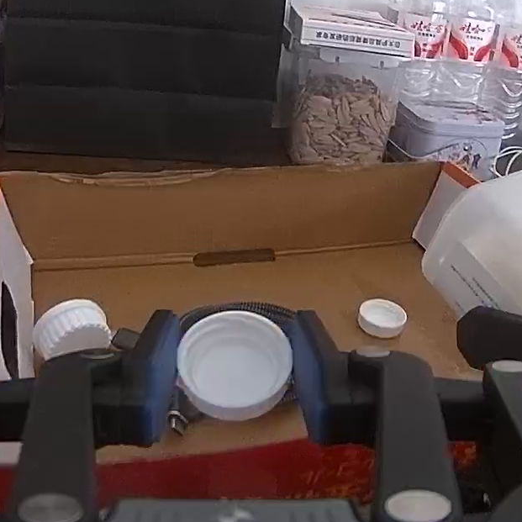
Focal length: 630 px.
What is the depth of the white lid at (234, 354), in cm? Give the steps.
Real size ≈ 2.5 cm
Opposite edges: (234, 309), (234, 421)
Size in the image = 421 - 309 = 112 px
Distance = focal length · real size / size in the image = 630 · 2.5 / 112 = 14.1 cm
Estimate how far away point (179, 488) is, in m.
0.196
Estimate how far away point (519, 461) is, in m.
0.069
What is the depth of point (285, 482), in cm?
21.2
